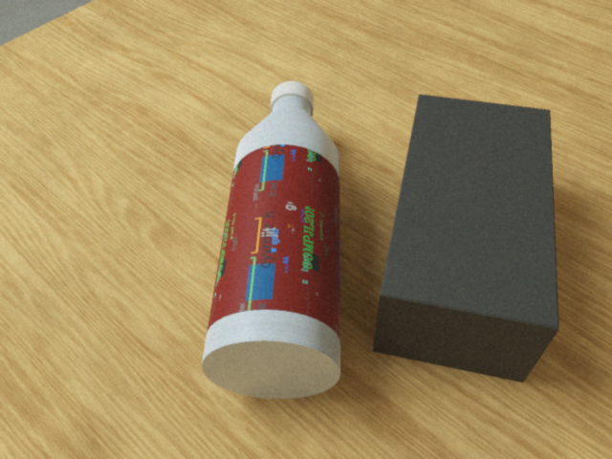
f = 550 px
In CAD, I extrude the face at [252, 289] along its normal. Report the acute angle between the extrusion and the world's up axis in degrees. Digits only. 14
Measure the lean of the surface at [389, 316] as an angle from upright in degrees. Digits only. 0
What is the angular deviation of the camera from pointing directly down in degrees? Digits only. 39
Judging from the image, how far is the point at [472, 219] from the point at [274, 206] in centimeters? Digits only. 10.1
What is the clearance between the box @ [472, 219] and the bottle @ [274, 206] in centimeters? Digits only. 1.8
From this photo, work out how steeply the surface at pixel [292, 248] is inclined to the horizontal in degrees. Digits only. 16
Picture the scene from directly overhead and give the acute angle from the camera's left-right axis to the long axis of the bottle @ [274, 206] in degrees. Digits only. 88
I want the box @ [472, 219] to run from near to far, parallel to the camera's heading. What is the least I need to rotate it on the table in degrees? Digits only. 17
